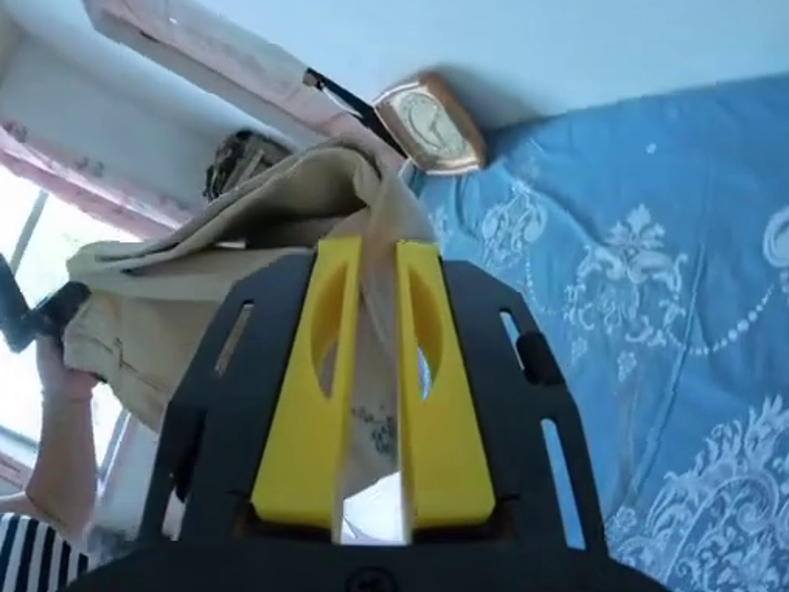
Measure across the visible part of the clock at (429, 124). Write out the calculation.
Physical size: about 36.5 cm
Endpoints: (399, 84), (464, 171)
Apparent size = sqrt((464 - 399)^2 + (171 - 84)^2) = 109 px
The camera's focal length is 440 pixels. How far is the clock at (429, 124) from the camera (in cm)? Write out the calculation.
Distance = focal length * physical size / apparent size = 440 * 36.5 / 109 = 147.3 cm
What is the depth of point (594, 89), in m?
0.969
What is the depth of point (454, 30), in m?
1.027
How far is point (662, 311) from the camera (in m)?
0.655
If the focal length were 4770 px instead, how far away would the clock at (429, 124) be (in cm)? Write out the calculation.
Distance = focal length * physical size / apparent size = 4770 * 36.5 / 109 = 1597.3 cm
